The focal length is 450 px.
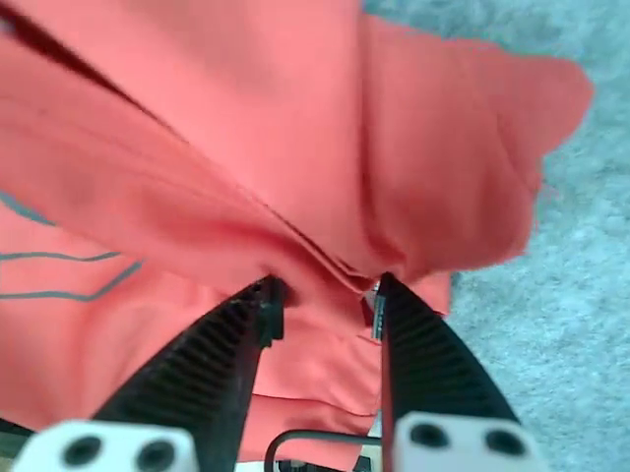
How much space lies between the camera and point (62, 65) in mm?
105

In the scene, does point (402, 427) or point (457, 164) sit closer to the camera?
point (402, 427)

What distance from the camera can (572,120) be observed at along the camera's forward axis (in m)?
0.100

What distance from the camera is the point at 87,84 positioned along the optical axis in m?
0.108

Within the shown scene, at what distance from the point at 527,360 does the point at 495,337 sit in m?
0.020

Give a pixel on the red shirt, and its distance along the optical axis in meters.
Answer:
(296, 147), 0.109 meters

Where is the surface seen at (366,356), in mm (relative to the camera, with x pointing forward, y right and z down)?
(164, 21, 46)

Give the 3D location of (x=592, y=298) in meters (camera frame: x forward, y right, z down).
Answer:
(0.145, 0.091, 0.022)

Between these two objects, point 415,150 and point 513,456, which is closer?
point 513,456

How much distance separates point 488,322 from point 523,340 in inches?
0.68

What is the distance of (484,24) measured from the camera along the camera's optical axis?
0.092m

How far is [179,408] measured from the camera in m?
0.083

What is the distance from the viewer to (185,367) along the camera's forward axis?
95 millimetres

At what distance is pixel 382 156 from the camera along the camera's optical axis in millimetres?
107

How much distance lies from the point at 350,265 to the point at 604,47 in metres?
0.080

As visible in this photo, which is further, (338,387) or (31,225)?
(338,387)

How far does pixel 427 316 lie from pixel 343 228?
0.032 meters

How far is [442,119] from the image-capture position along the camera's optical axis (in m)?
0.099
